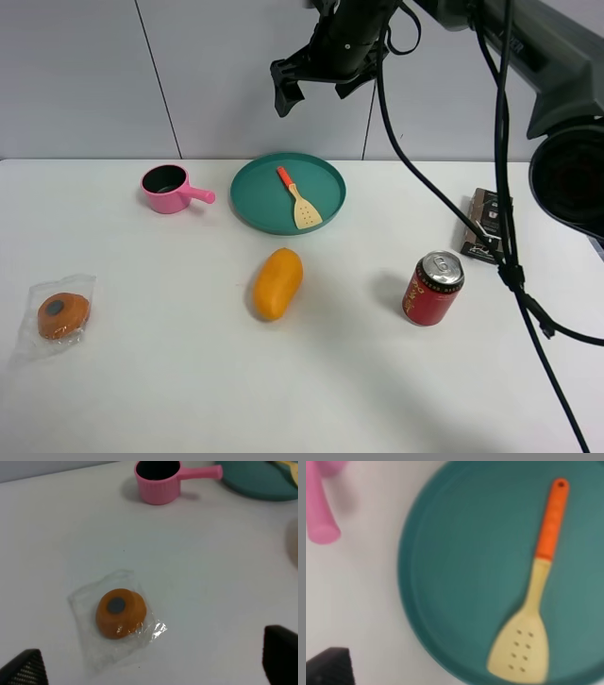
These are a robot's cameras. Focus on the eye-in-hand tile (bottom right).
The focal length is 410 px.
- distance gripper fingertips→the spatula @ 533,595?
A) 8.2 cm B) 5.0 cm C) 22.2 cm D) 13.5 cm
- C)
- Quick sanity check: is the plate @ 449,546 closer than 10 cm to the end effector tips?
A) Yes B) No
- B)
